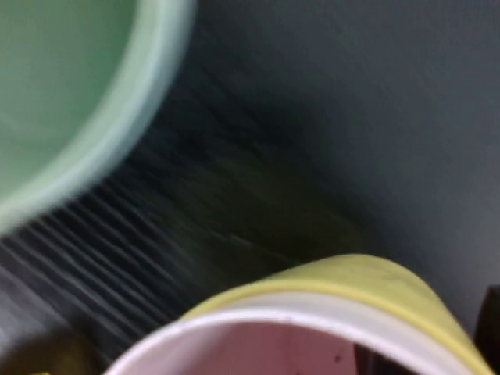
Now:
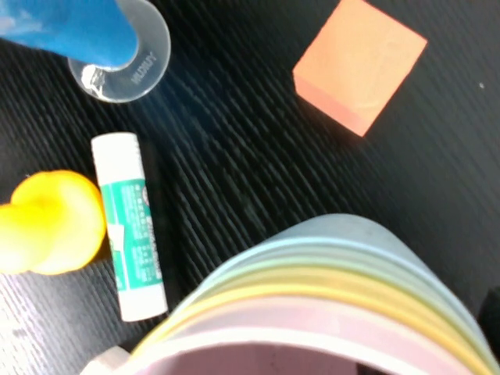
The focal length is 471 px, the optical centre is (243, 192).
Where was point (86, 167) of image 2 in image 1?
out of view
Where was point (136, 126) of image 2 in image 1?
out of view
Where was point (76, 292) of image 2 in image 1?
out of view
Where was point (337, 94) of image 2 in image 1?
out of view
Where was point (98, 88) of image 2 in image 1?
out of view
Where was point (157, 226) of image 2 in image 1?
out of view
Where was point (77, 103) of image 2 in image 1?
out of view
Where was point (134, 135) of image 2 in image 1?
out of view
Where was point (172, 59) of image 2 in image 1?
out of view
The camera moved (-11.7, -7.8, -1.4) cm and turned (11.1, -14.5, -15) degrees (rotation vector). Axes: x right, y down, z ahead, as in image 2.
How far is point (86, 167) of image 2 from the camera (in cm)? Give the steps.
In image 1: out of view, so can't triangulate
Depth by eye ≈ 23.7 cm
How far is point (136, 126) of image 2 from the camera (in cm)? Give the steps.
In image 1: out of view, so can't triangulate
Depth by eye ≈ 23.4 cm
